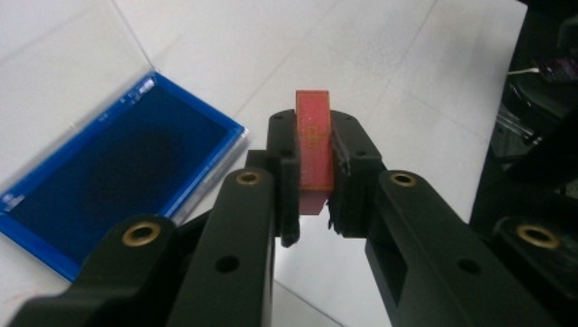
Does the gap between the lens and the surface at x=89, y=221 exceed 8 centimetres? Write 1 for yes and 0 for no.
1

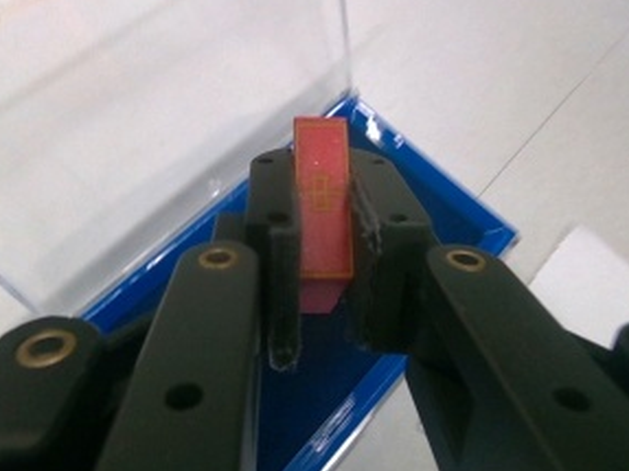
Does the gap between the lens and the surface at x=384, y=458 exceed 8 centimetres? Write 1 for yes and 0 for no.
1

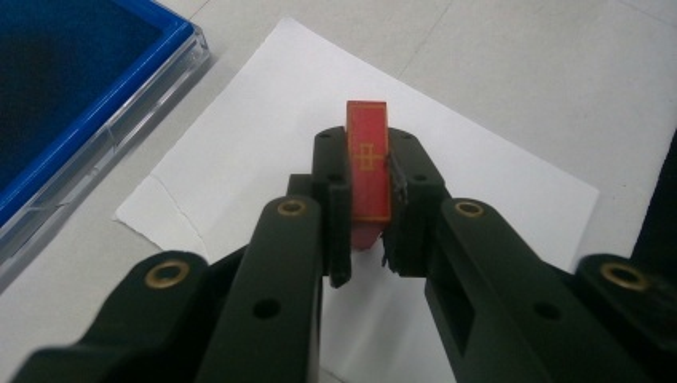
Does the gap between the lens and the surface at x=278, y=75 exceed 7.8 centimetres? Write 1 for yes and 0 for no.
1

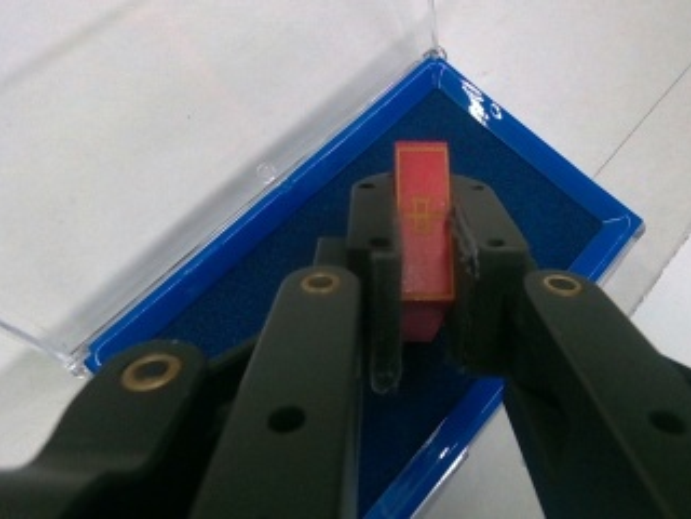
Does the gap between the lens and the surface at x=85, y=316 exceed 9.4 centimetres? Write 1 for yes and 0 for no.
1

